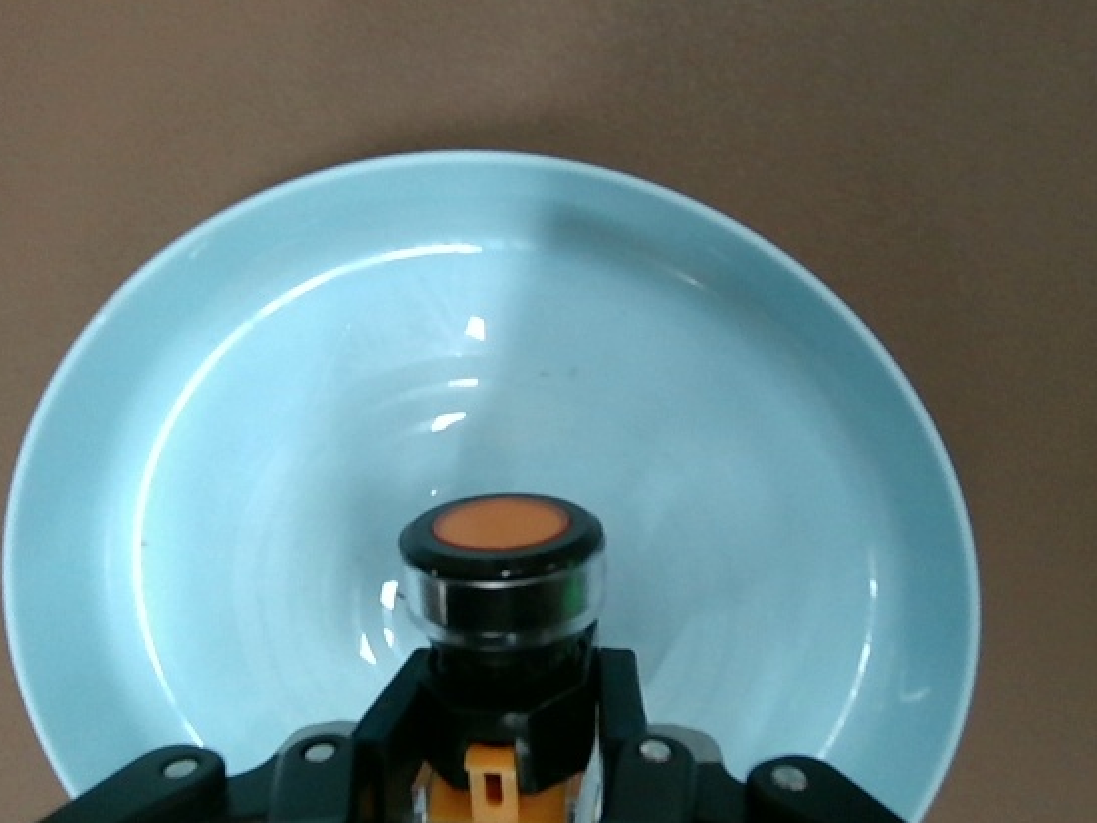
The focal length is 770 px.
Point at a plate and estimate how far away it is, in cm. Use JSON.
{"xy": [393, 337], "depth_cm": 14.5}
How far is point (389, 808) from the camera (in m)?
0.12
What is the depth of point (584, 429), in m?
0.15
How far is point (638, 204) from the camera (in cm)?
12.7
